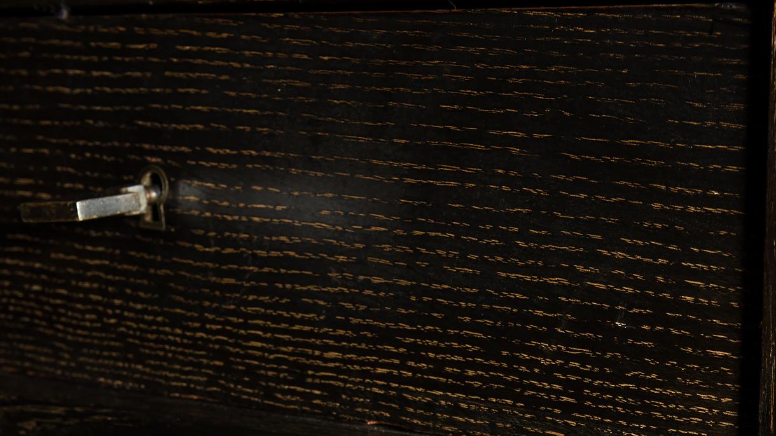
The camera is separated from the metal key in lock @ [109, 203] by fifty-five centimetres.
